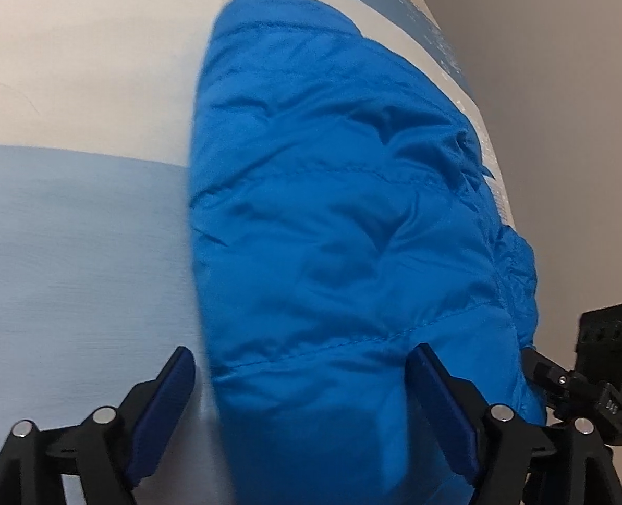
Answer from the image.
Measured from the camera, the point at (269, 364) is 10 centimeters away.
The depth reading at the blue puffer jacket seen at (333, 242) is 11 centimeters.
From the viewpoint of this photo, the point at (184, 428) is 12 centimeters away.
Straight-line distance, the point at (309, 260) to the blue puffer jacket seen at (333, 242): 1 centimeter.
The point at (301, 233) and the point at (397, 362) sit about 6 centimeters from each other.
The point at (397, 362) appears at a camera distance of 11 centimeters.
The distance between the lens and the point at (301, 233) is 11 centimeters.
